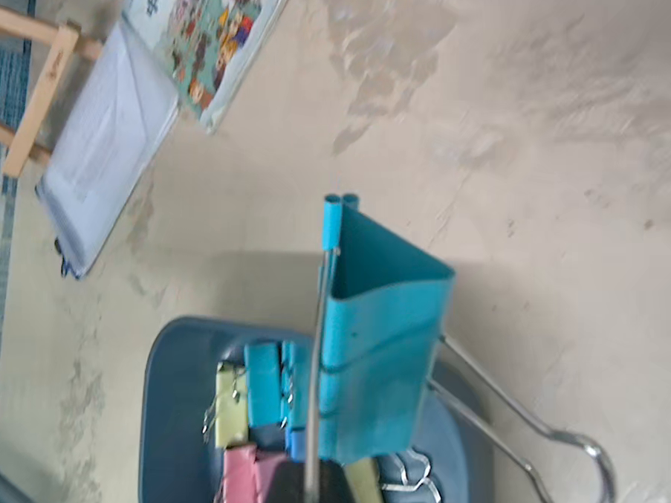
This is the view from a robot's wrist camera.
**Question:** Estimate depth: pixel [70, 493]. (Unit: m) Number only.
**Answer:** 0.559

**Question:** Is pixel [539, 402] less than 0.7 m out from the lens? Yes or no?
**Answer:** yes

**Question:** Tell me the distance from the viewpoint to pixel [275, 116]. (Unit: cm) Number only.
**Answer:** 39.8

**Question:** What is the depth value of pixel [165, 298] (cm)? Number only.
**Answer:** 47.3

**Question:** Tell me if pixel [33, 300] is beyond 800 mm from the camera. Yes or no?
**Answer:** no

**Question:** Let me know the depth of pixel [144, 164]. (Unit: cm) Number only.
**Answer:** 50.0

